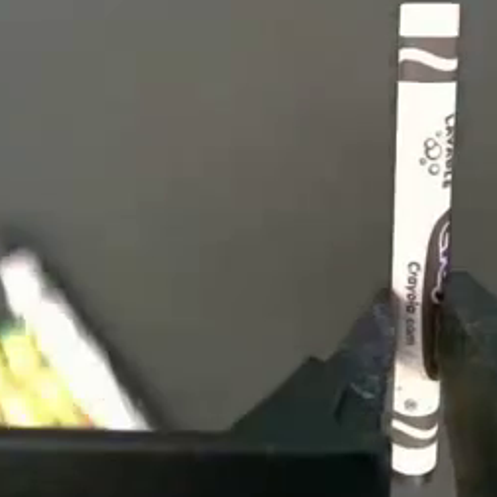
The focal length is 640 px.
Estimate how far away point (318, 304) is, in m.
0.15
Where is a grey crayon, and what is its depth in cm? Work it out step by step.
Location: (423, 206)
Edges: (409, 476), (430, 3)
Size in the image = √((430 - 409)² + (476 - 3)²) = 473 px
Real size ≈ 6.9 cm
Depth = focal length · real size / size in the image = 640 · 6.9 / 473 = 9.3 cm
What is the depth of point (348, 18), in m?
0.15
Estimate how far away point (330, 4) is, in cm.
14.7
